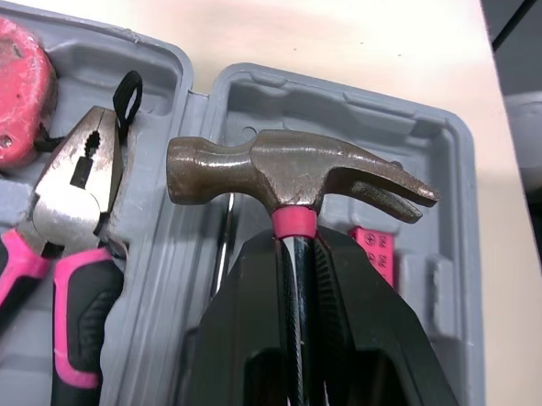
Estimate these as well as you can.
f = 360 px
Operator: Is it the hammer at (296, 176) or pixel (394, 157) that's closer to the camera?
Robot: The hammer at (296, 176)
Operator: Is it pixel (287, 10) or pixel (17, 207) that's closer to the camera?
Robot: Pixel (17, 207)
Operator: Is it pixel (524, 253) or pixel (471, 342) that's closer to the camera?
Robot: Pixel (471, 342)
